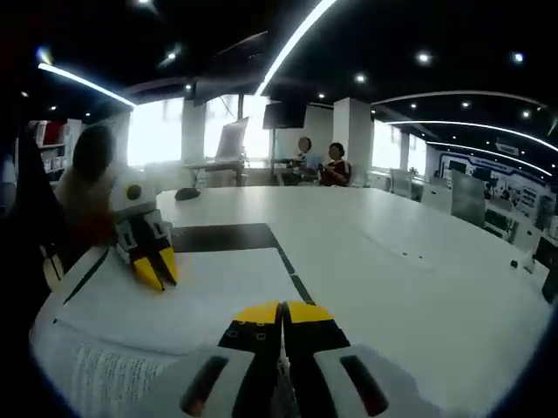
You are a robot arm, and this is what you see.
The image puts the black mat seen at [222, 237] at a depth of 315 mm.
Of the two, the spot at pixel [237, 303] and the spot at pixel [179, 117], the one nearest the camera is the spot at pixel [237, 303].
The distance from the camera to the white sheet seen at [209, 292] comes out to 178 mm.
